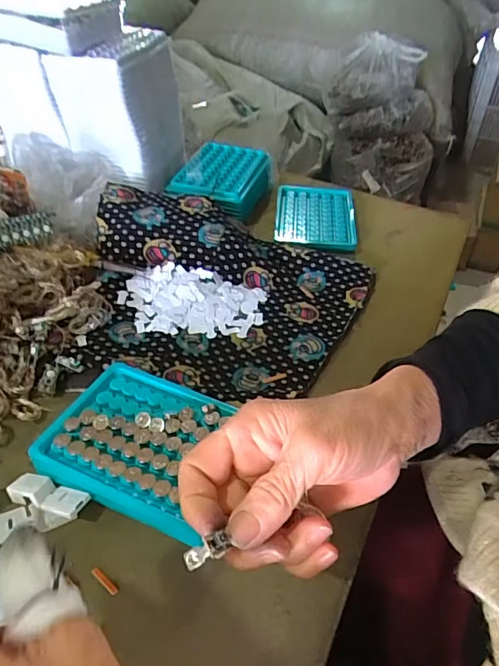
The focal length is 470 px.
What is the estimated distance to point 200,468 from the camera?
23.1 centimetres

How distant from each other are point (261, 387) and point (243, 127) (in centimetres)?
146.7

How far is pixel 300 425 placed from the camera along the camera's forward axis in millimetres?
222

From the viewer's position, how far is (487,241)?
169.4 centimetres

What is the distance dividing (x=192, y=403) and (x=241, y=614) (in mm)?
150

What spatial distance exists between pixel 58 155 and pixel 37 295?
0.206 meters

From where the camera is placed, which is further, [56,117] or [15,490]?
[56,117]

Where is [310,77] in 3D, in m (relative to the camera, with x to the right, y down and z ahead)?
(0.248, -0.997, 1.930)

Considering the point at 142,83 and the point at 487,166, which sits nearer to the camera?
the point at 142,83

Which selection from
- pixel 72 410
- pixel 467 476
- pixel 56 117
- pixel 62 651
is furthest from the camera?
pixel 56 117

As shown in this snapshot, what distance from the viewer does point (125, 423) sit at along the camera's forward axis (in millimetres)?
338

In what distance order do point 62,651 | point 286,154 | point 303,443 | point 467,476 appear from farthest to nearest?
point 286,154, point 467,476, point 303,443, point 62,651

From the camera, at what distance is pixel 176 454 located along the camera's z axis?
0.320 meters

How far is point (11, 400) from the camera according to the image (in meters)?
0.385

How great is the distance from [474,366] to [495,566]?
12.4 centimetres

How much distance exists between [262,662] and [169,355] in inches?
9.84

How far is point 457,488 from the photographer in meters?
0.385

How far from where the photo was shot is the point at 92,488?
0.313 m

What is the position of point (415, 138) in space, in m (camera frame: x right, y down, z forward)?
(0.595, -0.684, 1.683)

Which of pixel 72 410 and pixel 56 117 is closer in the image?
pixel 72 410

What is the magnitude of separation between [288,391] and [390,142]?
58.80 inches

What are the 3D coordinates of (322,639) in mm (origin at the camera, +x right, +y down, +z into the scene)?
(43, 181, 257)

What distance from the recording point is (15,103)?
58.2 cm
